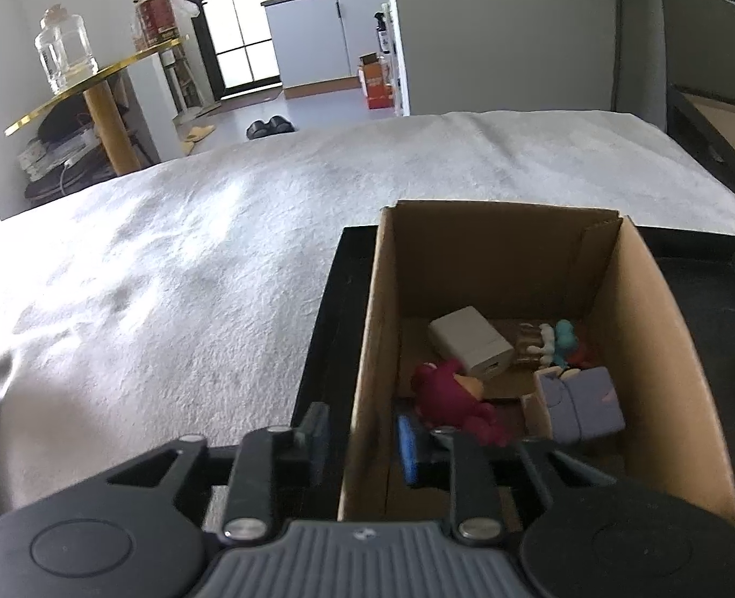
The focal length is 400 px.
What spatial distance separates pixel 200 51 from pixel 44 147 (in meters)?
1.91

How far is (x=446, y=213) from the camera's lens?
8.72 inches

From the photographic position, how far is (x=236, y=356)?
28.6cm

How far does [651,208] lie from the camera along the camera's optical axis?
36.7 centimetres

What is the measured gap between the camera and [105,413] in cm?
26.1

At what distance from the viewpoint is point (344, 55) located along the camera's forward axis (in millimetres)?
2251

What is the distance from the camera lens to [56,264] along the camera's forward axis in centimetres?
48.2

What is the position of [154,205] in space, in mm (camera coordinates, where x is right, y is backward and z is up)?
(-330, -549, 149)

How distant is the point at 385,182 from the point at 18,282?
1.996ft

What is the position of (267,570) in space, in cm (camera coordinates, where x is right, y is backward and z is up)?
(-1.4, -4.6, -3.9)

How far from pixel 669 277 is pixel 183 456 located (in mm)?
375

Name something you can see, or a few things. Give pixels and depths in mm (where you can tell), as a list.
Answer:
- black tray [325,324]: 268 mm
- glass jar [64,49]
- lavender box [583,402]: 174 mm
- white charger block [470,343]: 232 mm
- grey blanket [207,259]: 399 mm
- open cardboard box [653,345]: 165 mm

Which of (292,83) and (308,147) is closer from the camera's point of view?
(308,147)

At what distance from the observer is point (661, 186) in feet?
1.29

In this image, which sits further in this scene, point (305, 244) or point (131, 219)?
point (131, 219)

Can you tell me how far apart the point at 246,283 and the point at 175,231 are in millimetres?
196

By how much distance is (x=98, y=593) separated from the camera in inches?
1.37

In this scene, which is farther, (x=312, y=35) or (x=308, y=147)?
(x=312, y=35)
